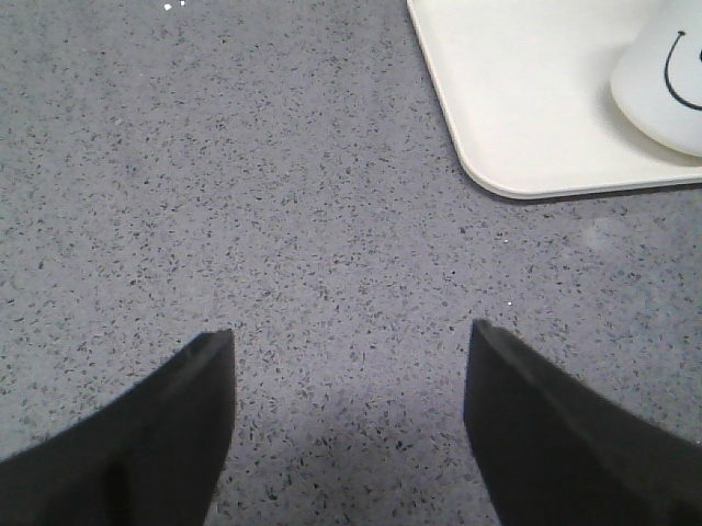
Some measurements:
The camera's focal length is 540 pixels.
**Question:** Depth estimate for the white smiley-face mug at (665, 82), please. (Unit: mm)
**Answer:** About 303 millimetres.

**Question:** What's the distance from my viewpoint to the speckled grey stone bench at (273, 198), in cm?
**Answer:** 30.3 centimetres from the camera.

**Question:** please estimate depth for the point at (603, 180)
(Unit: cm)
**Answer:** It's about 31.5 centimetres away.

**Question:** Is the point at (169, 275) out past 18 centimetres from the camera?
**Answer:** yes

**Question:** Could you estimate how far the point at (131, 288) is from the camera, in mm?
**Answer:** The depth is 268 millimetres.

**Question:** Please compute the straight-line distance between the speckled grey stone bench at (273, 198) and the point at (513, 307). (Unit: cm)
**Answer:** 14.1 centimetres or so.

